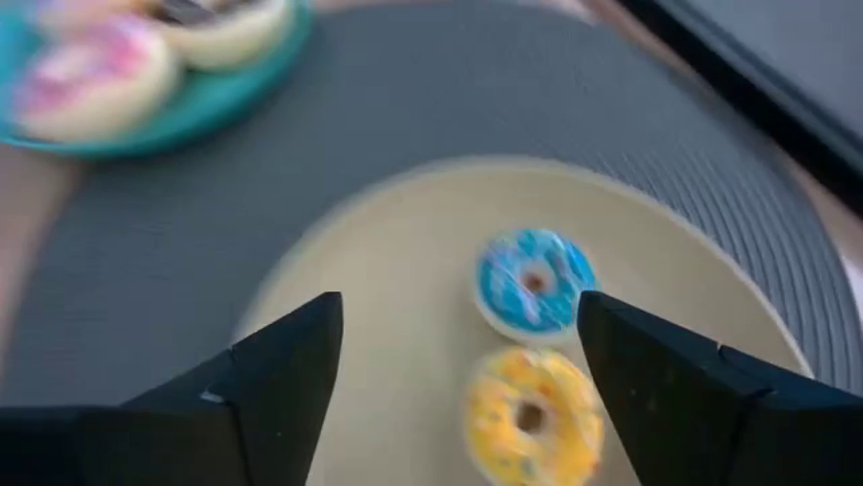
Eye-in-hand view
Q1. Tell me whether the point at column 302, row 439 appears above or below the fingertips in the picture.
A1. The point at column 302, row 439 appears below the fingertips in the picture.

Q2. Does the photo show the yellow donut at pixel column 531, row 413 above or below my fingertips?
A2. The yellow donut at pixel column 531, row 413 appears below the fingertips in the photo.

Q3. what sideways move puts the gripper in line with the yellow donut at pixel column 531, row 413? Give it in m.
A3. Estimate: 0.026 metres to the right.

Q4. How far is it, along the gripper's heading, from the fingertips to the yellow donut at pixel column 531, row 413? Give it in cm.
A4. It's 2.7 centimetres.

